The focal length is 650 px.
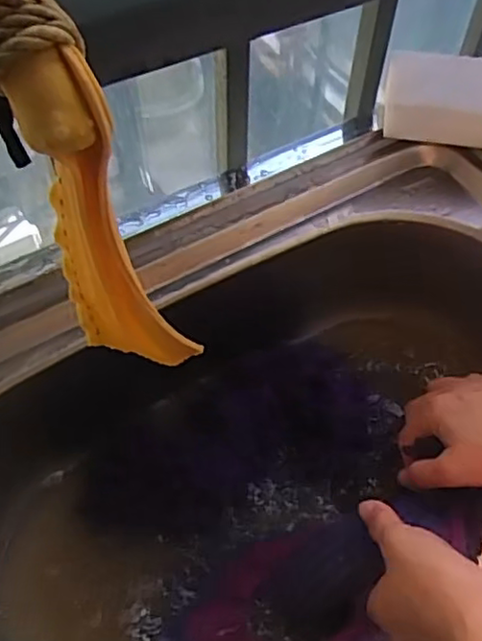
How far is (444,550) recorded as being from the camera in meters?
0.331

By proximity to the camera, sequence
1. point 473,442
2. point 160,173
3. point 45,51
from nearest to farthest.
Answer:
point 45,51 → point 473,442 → point 160,173

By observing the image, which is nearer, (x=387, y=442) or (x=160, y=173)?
(x=387, y=442)

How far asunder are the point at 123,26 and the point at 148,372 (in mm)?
267

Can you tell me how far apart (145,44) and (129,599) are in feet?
1.165

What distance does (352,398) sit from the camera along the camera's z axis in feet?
1.719

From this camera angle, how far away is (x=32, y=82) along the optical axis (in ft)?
0.550

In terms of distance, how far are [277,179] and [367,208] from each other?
0.074 m

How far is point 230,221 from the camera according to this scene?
473mm

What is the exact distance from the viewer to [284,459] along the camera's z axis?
0.493 metres

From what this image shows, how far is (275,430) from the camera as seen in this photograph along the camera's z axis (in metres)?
0.493

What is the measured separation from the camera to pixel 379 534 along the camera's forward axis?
0.363m

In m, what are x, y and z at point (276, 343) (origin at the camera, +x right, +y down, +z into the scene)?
(0.031, 0.020, 0.561)

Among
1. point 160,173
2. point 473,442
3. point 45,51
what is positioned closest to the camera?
point 45,51

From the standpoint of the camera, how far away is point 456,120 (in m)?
0.481

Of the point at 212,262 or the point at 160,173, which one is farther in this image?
the point at 160,173

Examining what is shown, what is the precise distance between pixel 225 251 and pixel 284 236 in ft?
0.156

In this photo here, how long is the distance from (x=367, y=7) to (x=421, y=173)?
131 mm

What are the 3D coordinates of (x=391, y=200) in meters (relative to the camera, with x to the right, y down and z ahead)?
(0.119, -0.095, 0.507)

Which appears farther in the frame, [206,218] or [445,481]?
[206,218]

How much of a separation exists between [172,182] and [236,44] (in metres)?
1.228

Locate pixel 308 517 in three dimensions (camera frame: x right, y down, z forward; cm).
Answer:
(4.9, 14.3, 46.1)

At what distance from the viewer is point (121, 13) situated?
36.9 centimetres
